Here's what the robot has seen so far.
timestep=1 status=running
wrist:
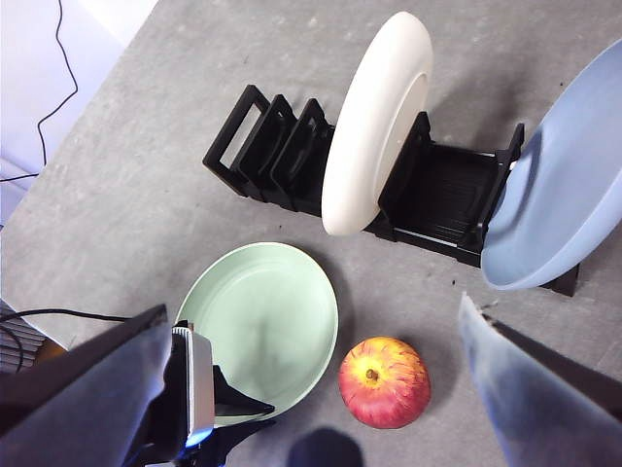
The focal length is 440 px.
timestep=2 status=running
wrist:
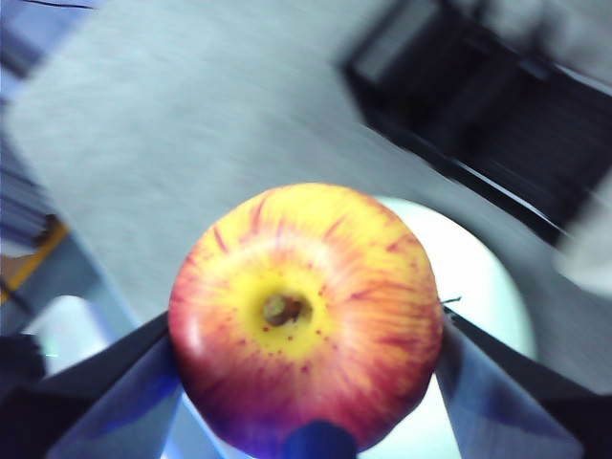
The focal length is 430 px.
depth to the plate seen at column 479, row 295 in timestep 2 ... 295 mm
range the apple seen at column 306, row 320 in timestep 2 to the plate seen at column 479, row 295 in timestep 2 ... 233 mm
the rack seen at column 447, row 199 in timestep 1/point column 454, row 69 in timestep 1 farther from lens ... Point column 454, row 69 in timestep 1
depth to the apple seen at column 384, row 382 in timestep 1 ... 346 mm
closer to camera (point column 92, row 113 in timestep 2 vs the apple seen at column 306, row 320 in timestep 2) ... The apple seen at column 306, row 320 in timestep 2
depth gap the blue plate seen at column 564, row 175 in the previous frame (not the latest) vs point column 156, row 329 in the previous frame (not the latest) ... 245 mm
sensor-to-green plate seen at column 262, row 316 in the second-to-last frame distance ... 479 mm
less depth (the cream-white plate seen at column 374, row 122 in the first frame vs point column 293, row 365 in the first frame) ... The cream-white plate seen at column 374, row 122 in the first frame
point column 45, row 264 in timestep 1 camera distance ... 682 mm
